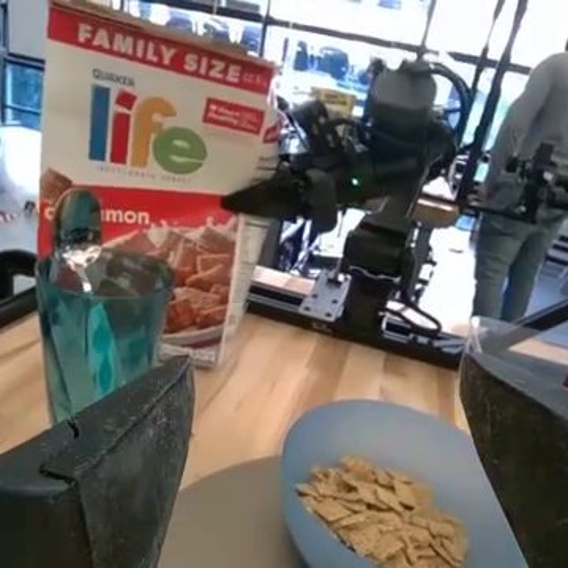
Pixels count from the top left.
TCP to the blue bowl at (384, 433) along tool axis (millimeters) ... 263
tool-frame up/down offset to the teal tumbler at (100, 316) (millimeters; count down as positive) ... 68
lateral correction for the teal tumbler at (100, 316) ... left
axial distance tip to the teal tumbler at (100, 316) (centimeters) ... 19.3
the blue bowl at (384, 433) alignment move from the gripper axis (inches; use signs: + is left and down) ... [-2.9, 8.0]
